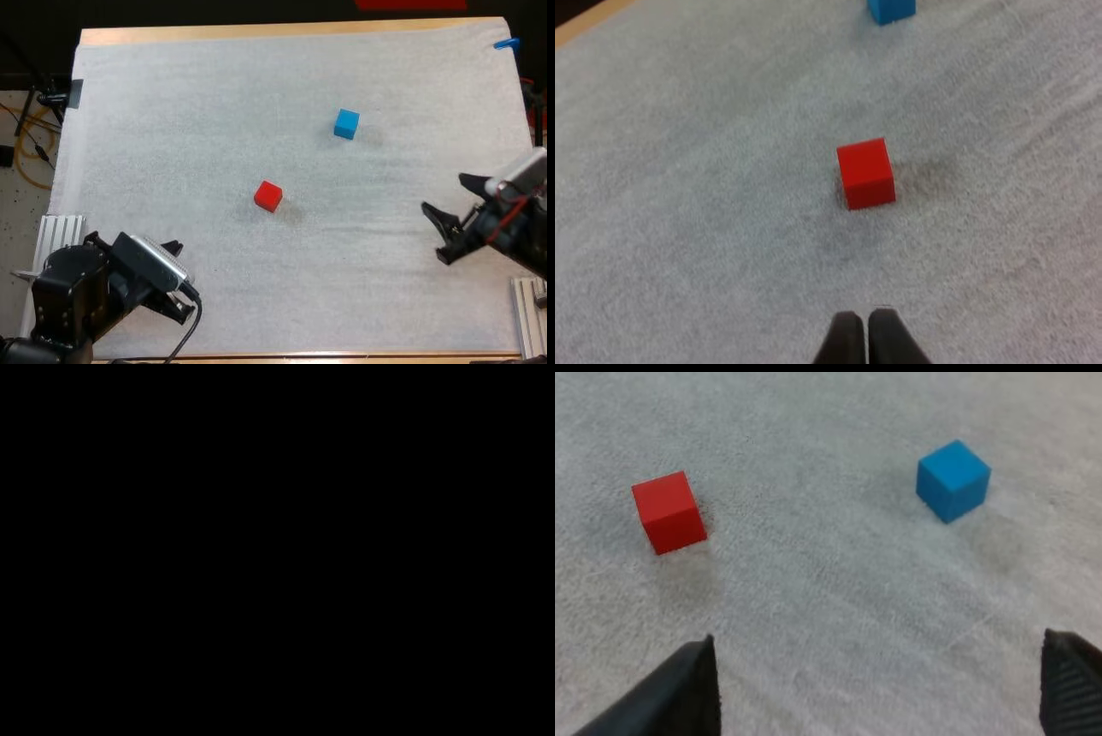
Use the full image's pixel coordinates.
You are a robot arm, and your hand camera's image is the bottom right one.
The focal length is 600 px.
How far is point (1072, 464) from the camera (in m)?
0.512
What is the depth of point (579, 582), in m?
0.440
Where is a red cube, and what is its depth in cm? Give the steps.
Pixel: (670, 511)
Endpoints: (657, 478), (680, 547)
Size in pixels = sqrt((680 - 657)^2 + (547 - 478)^2) = 73 px
Actual size: about 5.5 cm
Depth = focal length * actual size / size in pixels = 600 * 5.5 / 73 = 45.2 cm
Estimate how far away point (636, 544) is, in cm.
46.1
